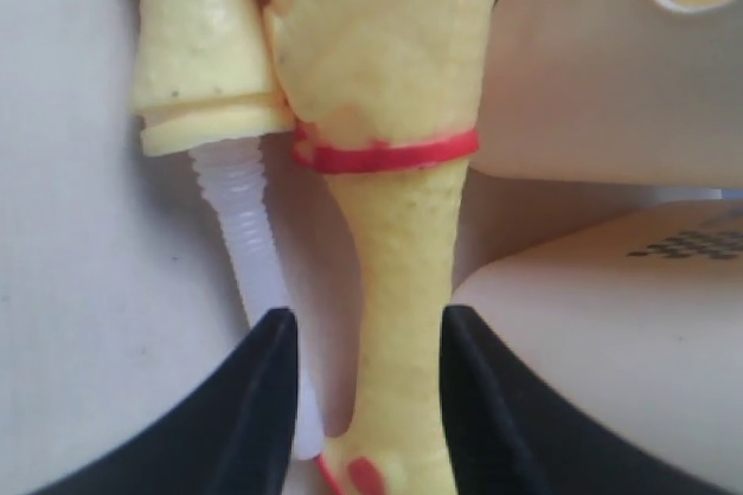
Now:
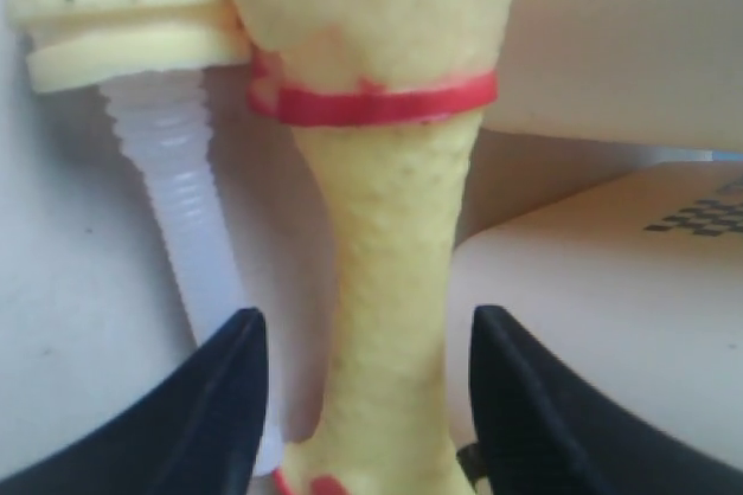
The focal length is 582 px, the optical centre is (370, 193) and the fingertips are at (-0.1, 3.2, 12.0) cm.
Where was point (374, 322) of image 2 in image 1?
[392, 324]
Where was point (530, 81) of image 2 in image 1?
[517, 135]
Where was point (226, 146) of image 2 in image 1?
[277, 194]
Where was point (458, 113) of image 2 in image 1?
[446, 160]
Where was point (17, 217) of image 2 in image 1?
[126, 247]
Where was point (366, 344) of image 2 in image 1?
[386, 342]
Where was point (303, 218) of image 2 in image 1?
[339, 252]
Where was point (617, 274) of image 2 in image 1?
[597, 289]
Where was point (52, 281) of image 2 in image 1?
[148, 296]
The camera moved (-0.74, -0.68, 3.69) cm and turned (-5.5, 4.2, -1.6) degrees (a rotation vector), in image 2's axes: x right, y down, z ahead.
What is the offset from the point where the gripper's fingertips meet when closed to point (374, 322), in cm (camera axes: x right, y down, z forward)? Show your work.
In image 1: (392, 324)
Lens distortion: small
Without the rotation = (392, 324) rotated by (5.5, -4.2, 1.6) degrees = (346, 266)
Parallax in y = 266 - 322 = -56 px
Pixels from centre = 266 - 193 = 73 px
Depth = (focal length × move down - pixels from centre × move ahead) / parallax = (582 × (-0.68) - 73 × 3.69) / (-56) = (-395.76 - 269.37) / (-56) = -665.13 / (-56) = 11.9 cm
Right of the camera = (x - centre x) × depth / focal length = (374 - 370) × 11.9 / 582 = 0.1 cm
Down from the camera = (y - centre y) × depth / focal length = (322 - 193) × 11.9 / 582 = 2.6 cm
From the fingertips = (right, down, depth) - fingertips = (0.1, 2.6, 11.9) - (-0.1, 3.2, 12.0) = (0.2, -0.6, -0.1) cm
If I closed now, would that point be between the fingertips? yes
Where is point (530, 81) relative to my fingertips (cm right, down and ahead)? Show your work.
In image 1: (517, 135)
Lens distortion: small
Without the rotation = (517, 135) rotated by (5.5, -4.2, 1.6) degrees = (476, 83)
Parallax in x = 476 - 530 = -54 px
Pixels from centre = 476 - 370 = 106 px
Depth = (focal length × move right - pixels from centre × move ahead) / parallax = (582 × (-0.74) - 106 × 3.69) / (-54) = (-430.68 - 391.14) / (-54) = -821.82 / (-54) = 15.2 cm
Right of the camera = (x - centre x) × depth / focal length = (530 - 370) × 15.2 / 582 = 4.2 cm
Down from the camera = (y - centre y) × depth / focal length = (81 - 193) × 15.2 / 582 = -2.9 cm
From the fingertips = (right, down, depth) - fingertips = (4.2, -2.9, 15.2) - (-0.1, 3.2, 12.0) = (4.3, -6.1, 3.2) cm
If I closed now, would that point be between the fingertips? no
